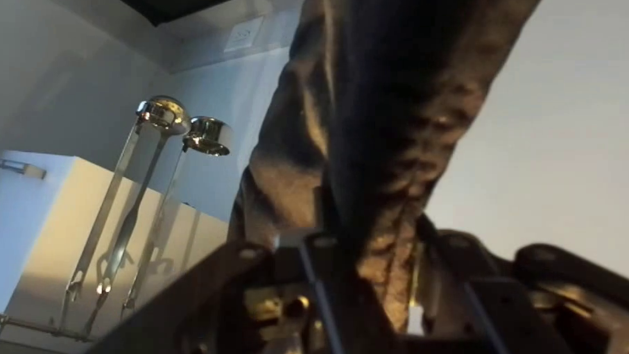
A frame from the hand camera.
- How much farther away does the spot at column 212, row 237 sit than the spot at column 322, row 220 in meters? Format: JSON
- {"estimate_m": 0.719}
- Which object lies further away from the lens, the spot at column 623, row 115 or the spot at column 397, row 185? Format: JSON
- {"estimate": "spot at column 623, row 115"}
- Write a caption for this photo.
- A low, tilted view past dark gripper parts shows dark fabric and metal utensils beside a white cabinet.
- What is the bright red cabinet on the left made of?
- The cabinet on the left is white rather than bright red, and its material isn't clear from the photo.
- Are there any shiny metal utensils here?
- Yes, shiny metal utensils are visible on the left.
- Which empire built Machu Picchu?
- The Inca Empire
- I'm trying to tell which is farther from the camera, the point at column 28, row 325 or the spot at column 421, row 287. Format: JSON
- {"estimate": "point at column 28, row 325"}
